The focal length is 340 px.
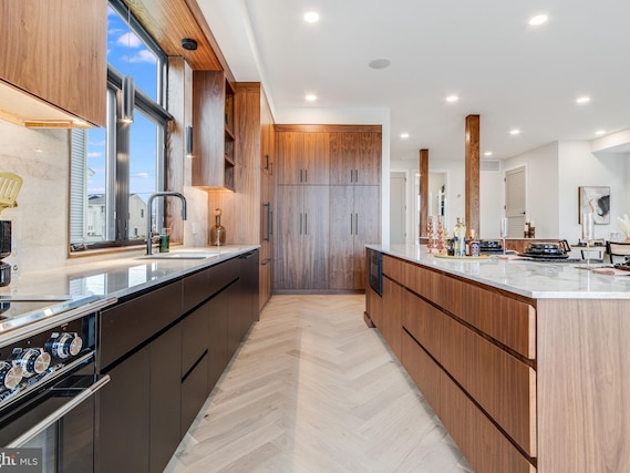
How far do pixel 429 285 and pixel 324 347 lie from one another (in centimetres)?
141

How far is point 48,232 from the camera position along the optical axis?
1579mm

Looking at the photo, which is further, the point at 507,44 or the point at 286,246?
the point at 286,246

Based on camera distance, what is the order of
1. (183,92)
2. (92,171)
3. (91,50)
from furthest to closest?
(183,92) → (92,171) → (91,50)

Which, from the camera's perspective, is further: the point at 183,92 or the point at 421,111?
the point at 421,111

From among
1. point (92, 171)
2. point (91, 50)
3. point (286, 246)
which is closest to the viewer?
point (91, 50)

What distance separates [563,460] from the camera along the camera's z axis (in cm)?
101

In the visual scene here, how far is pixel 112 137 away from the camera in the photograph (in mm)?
2332

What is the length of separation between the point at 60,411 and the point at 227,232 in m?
3.23

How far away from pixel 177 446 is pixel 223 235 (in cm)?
240

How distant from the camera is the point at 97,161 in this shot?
7.18ft

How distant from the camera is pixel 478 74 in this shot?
411 centimetres

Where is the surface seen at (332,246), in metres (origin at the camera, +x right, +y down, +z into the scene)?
(0.28, 0.16, 5.33)

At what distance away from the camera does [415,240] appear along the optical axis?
9069 mm

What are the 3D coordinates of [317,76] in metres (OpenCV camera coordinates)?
(0.03, -2.00, 4.27)

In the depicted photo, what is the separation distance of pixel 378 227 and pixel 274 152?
197cm

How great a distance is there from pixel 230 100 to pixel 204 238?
1650mm

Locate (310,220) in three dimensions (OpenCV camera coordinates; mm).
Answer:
(-65, -242, 5334)

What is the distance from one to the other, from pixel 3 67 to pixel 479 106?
5.64 meters

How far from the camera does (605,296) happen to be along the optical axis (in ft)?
3.28

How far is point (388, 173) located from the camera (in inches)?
211

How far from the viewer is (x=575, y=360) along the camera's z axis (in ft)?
3.34

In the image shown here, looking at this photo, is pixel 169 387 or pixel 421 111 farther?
pixel 421 111
